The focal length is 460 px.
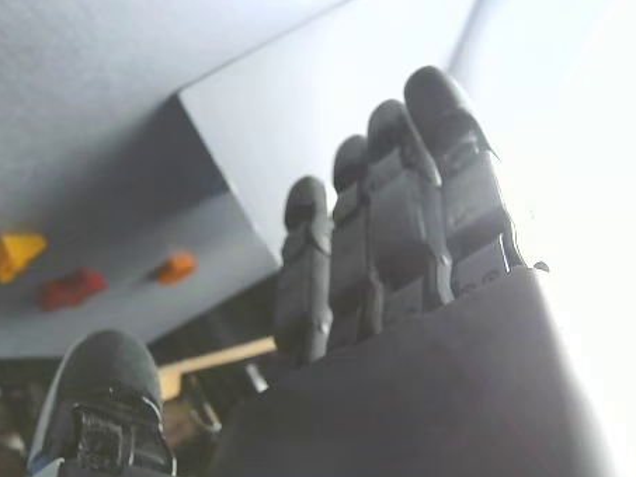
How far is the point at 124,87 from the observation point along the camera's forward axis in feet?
0.868

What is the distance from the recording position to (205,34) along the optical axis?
10.33 inches

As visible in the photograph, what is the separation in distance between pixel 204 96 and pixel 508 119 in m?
0.314

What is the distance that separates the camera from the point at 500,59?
424mm

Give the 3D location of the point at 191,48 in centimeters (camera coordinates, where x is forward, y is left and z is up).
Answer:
(26.6, 7.1, 10.6)

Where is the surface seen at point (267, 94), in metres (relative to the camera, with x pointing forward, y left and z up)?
(0.286, 0.031, 0.087)

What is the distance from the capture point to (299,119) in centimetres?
28.2

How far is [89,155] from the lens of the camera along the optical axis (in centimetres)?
30.1

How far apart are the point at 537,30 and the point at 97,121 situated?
335 millimetres

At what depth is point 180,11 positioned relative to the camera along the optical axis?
241 mm

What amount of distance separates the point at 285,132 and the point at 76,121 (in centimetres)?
11.9

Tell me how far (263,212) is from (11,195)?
0.165 m

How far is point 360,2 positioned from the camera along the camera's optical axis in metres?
0.300

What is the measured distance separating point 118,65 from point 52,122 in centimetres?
5.0

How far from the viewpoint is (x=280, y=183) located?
10.77 inches

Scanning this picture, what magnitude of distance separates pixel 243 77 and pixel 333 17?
0.224 feet

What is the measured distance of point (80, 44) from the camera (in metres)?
0.225

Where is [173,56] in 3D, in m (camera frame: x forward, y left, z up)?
(0.265, 0.081, 0.101)
